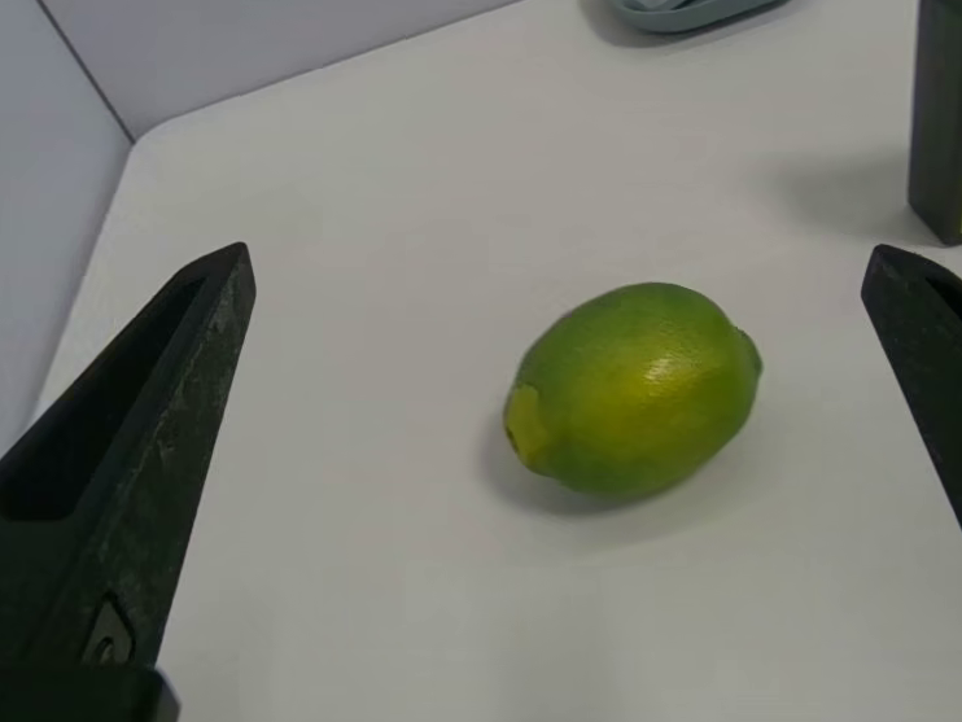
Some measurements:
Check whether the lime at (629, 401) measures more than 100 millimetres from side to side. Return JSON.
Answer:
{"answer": false}
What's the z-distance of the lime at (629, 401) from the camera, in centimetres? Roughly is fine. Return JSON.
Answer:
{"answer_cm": 25}
